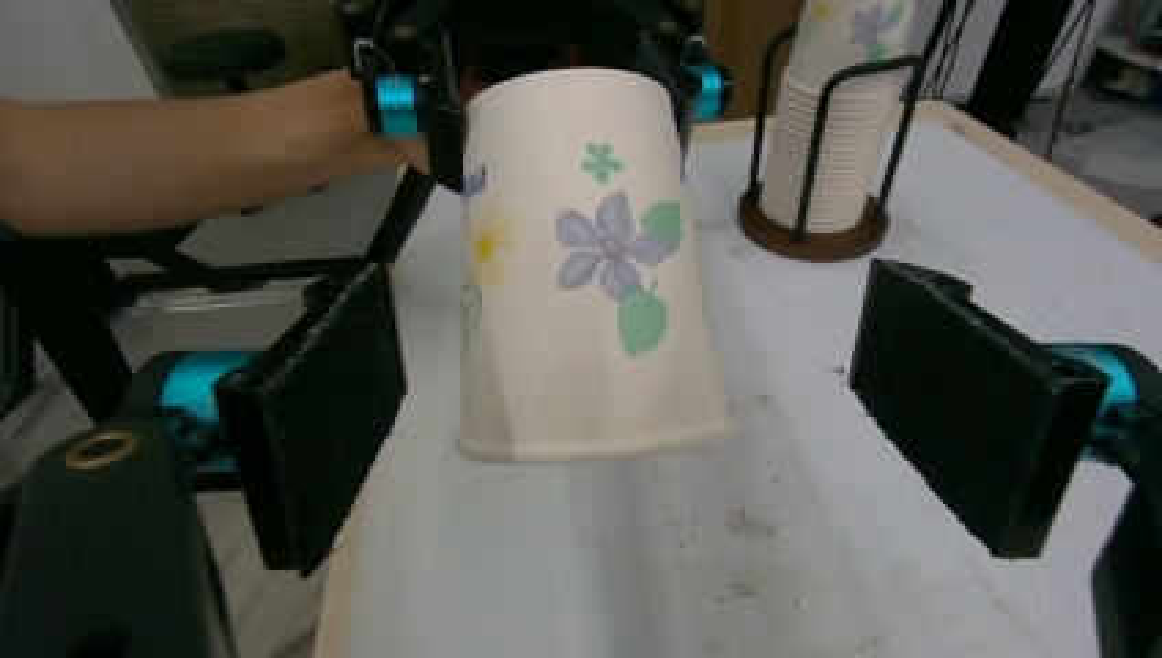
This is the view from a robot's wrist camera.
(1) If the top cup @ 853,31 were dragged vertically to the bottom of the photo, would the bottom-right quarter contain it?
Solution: Yes.
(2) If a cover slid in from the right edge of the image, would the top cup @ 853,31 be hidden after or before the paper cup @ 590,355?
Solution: Before.
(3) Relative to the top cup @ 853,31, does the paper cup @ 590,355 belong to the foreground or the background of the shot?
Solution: The foreground.
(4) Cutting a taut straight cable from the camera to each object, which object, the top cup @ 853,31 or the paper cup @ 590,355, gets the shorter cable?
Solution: The paper cup.
